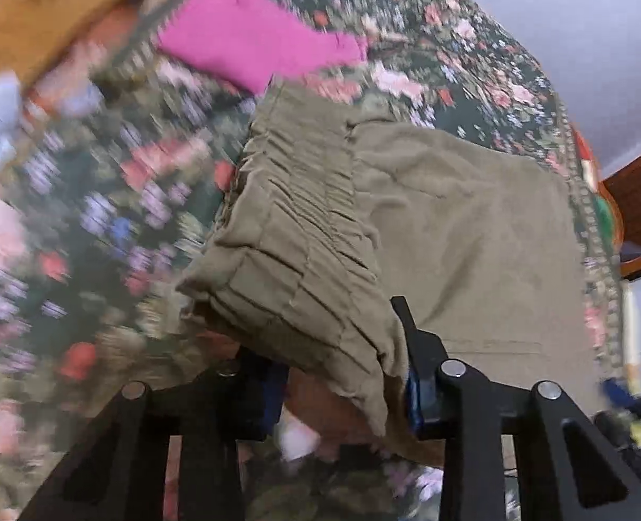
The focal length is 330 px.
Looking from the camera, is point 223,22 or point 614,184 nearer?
point 223,22

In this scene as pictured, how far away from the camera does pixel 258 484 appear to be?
9.7 cm

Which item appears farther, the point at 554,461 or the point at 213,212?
the point at 213,212

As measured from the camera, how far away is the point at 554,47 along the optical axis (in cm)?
103.4

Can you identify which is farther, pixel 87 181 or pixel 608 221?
pixel 608 221

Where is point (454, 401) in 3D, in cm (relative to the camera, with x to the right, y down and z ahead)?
(3.2, 3.5, 6.9)

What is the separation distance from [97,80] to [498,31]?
711 mm

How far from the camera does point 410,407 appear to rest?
0.237 feet

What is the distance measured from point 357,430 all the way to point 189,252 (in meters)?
0.109

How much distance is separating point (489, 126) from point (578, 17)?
149.6 centimetres

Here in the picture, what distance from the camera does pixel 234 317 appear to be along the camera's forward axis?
73mm

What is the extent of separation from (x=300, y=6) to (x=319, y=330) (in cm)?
49.7

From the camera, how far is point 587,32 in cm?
86.8

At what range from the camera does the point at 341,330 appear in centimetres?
8.1

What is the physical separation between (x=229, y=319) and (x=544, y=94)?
0.685 m

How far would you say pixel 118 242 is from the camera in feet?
0.560

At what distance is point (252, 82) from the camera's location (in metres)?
0.308

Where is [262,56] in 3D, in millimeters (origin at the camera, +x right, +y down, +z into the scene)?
(-70, -230, 314)

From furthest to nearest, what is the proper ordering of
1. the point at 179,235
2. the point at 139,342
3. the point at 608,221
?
the point at 608,221
the point at 179,235
the point at 139,342

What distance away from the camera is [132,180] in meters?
0.218

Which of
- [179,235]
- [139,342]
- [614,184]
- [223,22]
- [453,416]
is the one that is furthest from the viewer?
[614,184]

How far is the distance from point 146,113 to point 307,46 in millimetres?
235

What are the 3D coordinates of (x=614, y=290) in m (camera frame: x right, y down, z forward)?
(0.394, 0.055, 0.304)
